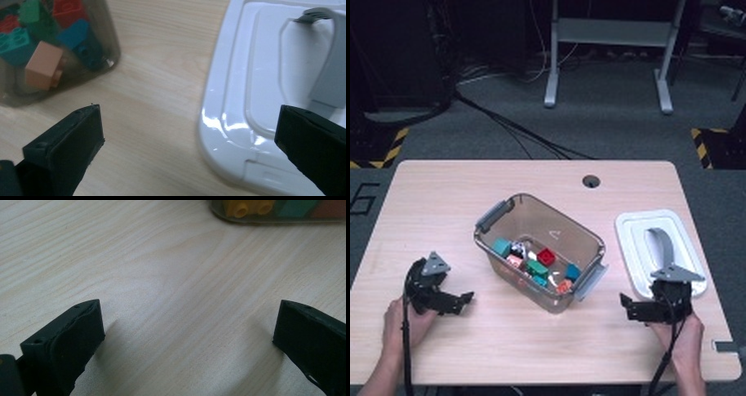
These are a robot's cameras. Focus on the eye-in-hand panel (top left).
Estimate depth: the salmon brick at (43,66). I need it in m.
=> Around 0.163 meters.
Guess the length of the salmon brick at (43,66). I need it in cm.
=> 4.8 centimeters or so.
